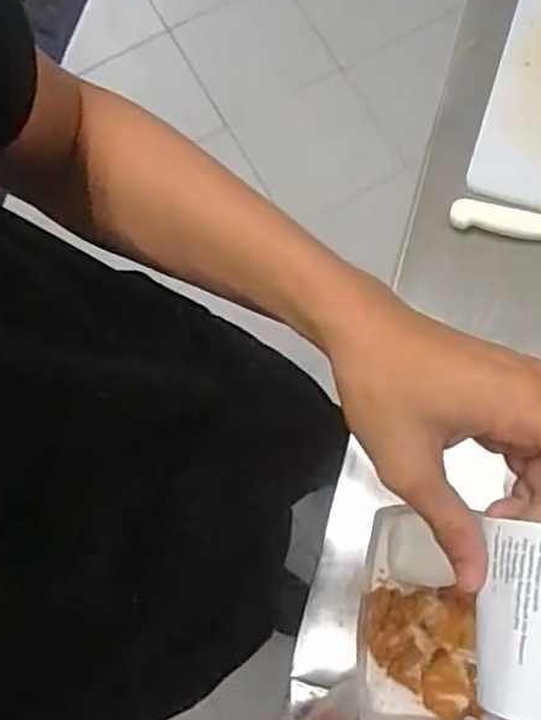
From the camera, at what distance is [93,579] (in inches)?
19.77

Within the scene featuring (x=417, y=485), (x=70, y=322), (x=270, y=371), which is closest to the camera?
(x=417, y=485)

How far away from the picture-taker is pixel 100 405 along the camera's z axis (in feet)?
1.74

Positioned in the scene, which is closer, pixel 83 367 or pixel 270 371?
pixel 83 367

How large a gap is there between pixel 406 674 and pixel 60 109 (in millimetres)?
509

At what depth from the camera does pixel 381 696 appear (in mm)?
641

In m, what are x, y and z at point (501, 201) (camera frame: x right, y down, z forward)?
(0.243, -0.165, 0.758)

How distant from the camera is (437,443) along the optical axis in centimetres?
30.1

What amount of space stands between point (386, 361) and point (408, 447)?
37 mm

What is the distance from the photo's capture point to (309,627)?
104.4cm

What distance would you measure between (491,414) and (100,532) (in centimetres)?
32.1

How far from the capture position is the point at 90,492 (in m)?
0.52

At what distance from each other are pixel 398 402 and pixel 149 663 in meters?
0.29

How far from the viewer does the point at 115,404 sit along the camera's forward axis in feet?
1.76

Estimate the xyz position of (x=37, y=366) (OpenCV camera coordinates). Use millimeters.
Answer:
(-150, 6, 509)

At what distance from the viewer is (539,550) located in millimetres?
291

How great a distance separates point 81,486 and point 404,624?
30.7 cm

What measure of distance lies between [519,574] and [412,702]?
40.5cm

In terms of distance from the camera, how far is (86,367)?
0.52 meters

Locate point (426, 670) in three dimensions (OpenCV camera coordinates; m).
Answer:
(0.135, 0.269, 0.618)

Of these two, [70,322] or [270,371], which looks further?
[270,371]

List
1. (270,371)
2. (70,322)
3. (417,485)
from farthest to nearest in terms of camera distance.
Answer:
(270,371), (70,322), (417,485)
